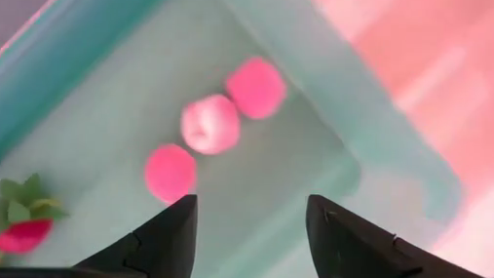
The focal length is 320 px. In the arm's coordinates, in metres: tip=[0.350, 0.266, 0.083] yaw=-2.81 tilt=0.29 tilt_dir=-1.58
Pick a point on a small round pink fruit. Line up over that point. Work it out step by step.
Small round pink fruit: at (209, 119)
Going straight down, the gripper lands at: (225, 176)
Offset right in the picture ≈ -0.012 m
Offset up in the picture ≈ 0.034 m
Picture right, in the arm's axes = (cos(yaw), sin(yaw)) = (cos(-2.81), sin(-2.81)) = (-0.946, -0.326)
Picture up, in the arm's axes = (-sin(yaw), cos(yaw)) = (0.326, -0.946)
Move = offset right · picture right + offset up · picture up = -0.012 · (-0.946, -0.326) + 0.034 · (0.326, -0.946) = (0.022, -0.028) m
Goal = tip + move = (0.350, 0.266) + (0.022, -0.028) = (0.372, 0.238) m
Length of the move = √(0.022² + (-0.028)²) = 0.036 m
Lined up before moving (within 0.02 m)? 0.036 ≥ 0.02, so no
